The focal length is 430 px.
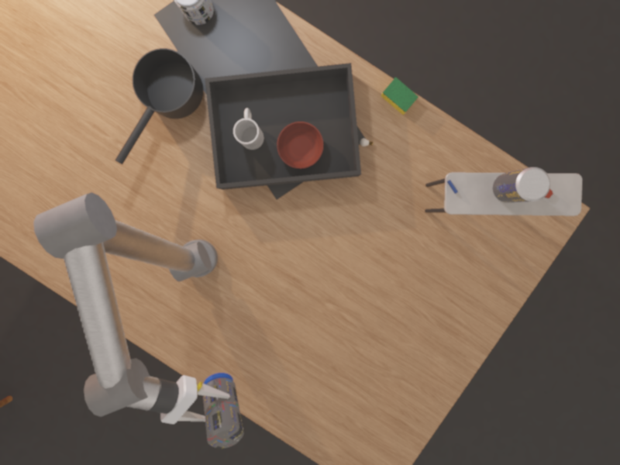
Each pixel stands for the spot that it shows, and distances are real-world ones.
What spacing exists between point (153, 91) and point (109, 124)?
0.162 meters

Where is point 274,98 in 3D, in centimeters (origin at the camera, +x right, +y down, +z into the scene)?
(-10.2, -38.7, 123.3)

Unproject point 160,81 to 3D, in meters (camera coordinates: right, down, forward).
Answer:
(-0.434, -0.436, 1.238)

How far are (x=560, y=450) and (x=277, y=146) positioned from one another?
1985 mm

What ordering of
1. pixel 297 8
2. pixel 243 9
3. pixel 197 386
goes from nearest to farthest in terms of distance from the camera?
pixel 197 386 < pixel 243 9 < pixel 297 8

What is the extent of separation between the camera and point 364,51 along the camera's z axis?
196.6cm

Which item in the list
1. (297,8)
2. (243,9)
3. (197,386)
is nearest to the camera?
(197,386)

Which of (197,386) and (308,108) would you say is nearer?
(197,386)

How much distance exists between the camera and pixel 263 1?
1.224 meters

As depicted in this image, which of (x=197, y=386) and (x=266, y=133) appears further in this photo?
(x=266, y=133)

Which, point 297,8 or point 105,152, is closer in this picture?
point 105,152

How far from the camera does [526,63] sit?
1.950 metres

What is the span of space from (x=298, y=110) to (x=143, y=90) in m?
0.442

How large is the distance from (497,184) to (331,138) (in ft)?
1.615

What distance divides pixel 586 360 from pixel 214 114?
78.38 inches

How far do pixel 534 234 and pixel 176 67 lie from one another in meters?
1.141

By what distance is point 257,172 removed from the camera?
1.244 m

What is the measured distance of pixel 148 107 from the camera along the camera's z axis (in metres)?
1.152

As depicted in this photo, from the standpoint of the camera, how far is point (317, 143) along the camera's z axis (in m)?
1.221

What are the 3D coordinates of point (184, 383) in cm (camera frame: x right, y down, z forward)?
(-26.2, 31.4, 89.1)

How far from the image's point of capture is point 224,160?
1245mm

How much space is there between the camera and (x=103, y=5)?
1238 millimetres

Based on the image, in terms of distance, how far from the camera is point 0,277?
2.057m
